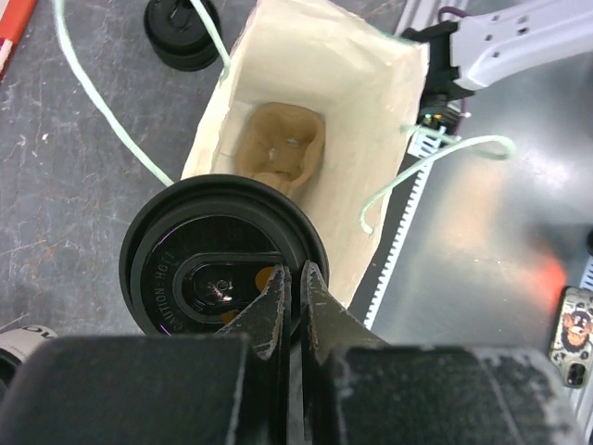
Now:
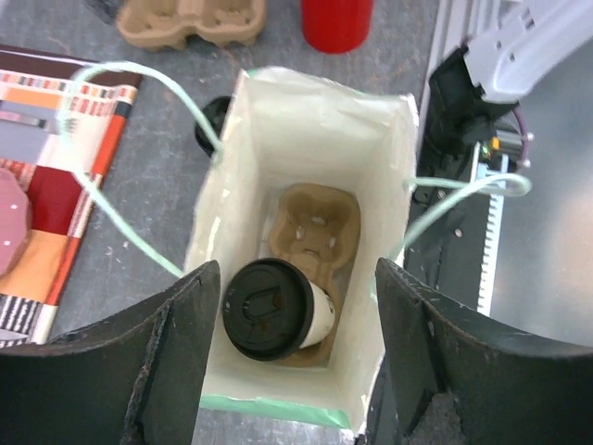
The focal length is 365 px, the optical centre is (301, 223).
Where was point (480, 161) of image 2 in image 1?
[421, 127]
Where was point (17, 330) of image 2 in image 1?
out of view
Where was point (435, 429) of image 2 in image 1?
on the gripper
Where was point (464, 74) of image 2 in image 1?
[445, 52]
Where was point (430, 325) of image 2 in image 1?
on the gripper
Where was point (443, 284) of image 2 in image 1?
hidden
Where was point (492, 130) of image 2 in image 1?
[445, 107]
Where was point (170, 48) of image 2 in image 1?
out of view
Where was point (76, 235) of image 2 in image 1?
out of view
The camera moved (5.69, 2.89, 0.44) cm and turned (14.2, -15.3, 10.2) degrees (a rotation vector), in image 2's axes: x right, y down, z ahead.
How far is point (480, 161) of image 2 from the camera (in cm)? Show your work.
Same point in image 1: (421, 127)
Lens distortion: small
With the camera's turn undone = (421, 127) rotated by (-14.2, 15.3, -10.2) degrees = (520, 183)
Shift in x = 520 - 480 = 40 px
Pixels from centre = 520 - 301 = 219 px
Depth = (focal length × move right - pixels from centre × move ahead) / shift = (365 × 5.69 - 219 × 0.44) / 40 = (2076.85 - 96.36) / 40 = 1980.49 / 40 = 49.5 cm
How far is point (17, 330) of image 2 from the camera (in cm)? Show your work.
Same point in image 1: out of view, so can't triangulate
Depth by eye ≈ 47.1 cm
